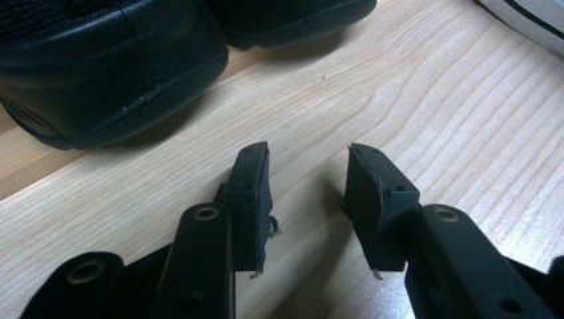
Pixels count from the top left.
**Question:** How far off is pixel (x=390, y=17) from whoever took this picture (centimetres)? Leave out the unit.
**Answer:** 16.4

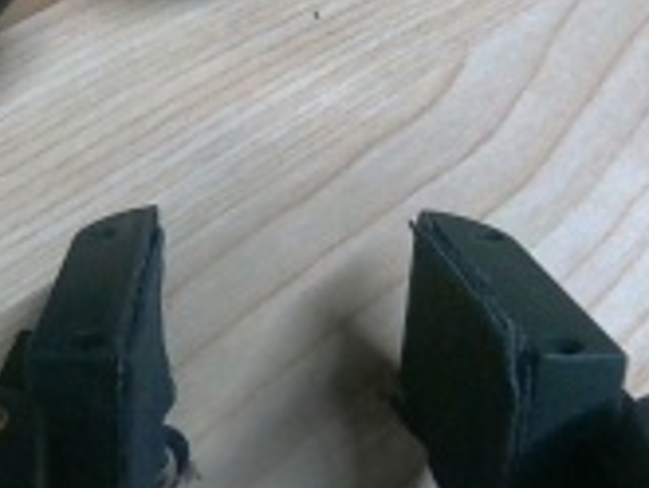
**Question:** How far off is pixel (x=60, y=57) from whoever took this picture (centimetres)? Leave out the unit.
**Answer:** 13.0

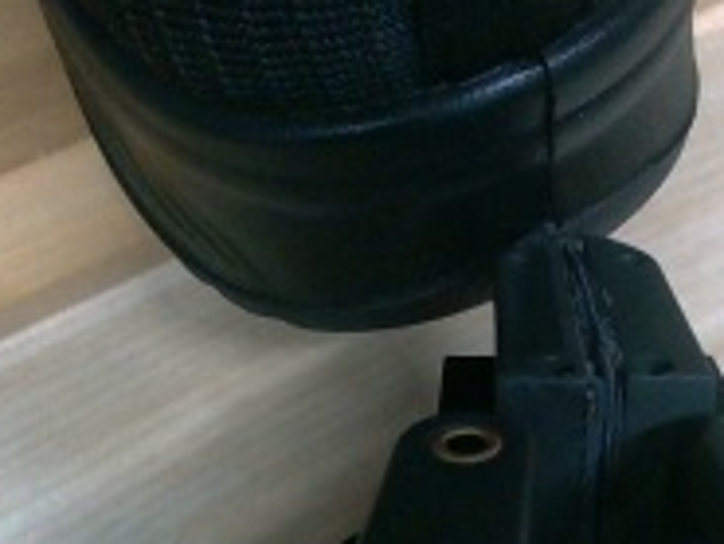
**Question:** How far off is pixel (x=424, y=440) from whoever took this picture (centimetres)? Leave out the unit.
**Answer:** 7.4

